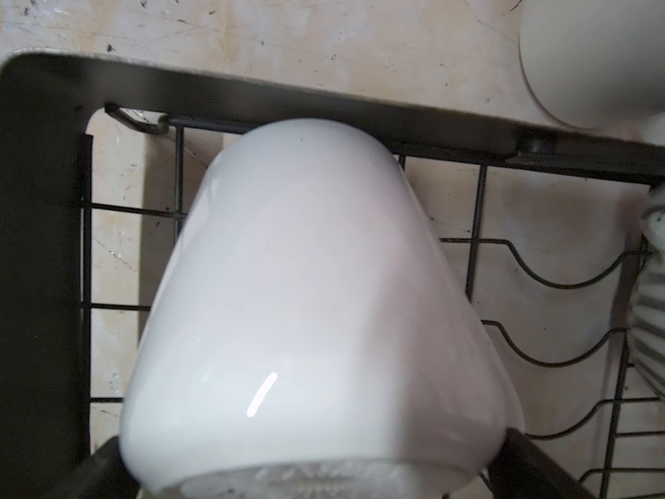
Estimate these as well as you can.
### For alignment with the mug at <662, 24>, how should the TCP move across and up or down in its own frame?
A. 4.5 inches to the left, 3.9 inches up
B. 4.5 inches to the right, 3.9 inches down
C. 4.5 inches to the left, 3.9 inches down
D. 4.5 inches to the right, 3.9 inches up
D

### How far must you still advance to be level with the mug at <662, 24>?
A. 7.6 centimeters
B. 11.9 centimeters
A

